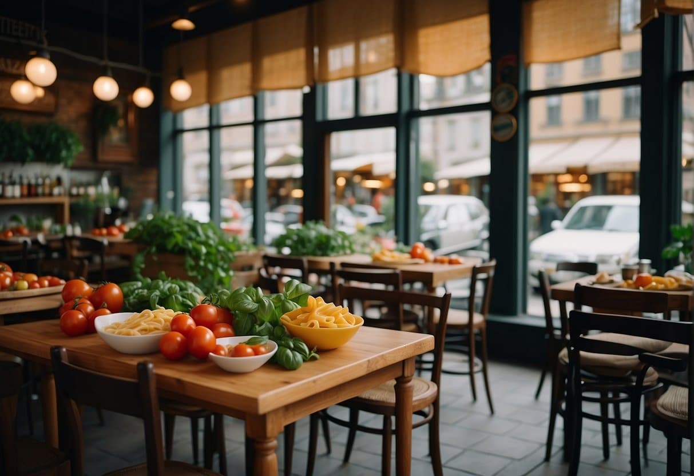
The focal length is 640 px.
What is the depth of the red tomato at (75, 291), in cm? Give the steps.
Edge pixels: (61, 291), (93, 291)
Real size: about 12.8 cm
Size in pixels = 93 - 61 = 32 px
Distance = focal length * real size / size in pixels = 640 * 12.8 / 32 = 256.0 cm
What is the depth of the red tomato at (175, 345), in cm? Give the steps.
Edge pixels: (173, 331), (173, 360)
Real size: about 8.6 cm
Size in pixels = 360 - 331 = 29 px
Distance = focal length * real size / size in pixels = 640 * 8.6 / 29 = 189.8 cm
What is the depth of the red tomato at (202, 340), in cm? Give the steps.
Edge pixels: (202, 325), (202, 359)
Real size: about 9.8 cm
Size in pixels = 359 - 325 = 34 px
Distance = focal length * real size / size in pixels = 640 * 9.8 / 34 = 184.5 cm
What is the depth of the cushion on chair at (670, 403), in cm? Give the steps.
Edge pixels: (672, 385), (672, 418)
Real size: about 12.9 cm
Size in pixels = 418 - 385 = 33 px
Distance = focal length * real size / size in pixels = 640 * 12.9 / 33 = 250.2 cm
